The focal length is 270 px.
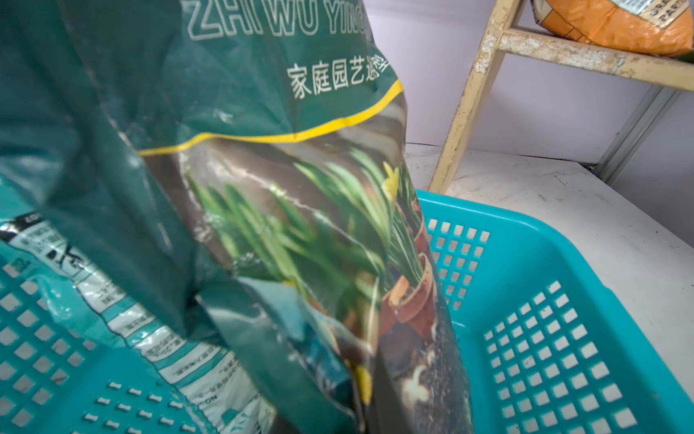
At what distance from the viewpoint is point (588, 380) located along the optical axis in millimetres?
168

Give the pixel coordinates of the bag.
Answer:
(273, 203)

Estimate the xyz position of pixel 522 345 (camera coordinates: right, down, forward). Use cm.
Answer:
(13.3, 9.1, 21.7)

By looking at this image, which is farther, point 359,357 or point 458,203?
point 458,203

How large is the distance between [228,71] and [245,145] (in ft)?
0.055

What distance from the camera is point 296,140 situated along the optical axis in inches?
3.11

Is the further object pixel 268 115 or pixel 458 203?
pixel 458 203

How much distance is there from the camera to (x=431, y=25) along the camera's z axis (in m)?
0.443

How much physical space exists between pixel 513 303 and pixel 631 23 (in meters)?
0.214

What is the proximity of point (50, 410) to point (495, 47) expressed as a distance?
1.319 feet

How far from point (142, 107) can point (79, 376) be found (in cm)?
22.4

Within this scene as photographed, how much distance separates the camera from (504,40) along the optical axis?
229mm

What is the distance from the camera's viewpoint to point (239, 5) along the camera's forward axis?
63 mm

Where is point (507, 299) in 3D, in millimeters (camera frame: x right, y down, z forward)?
(131, 63, 232)

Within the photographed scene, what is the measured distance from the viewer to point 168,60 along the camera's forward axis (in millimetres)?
56

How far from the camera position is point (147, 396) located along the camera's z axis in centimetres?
18.5

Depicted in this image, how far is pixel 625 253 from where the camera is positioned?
0.392 metres
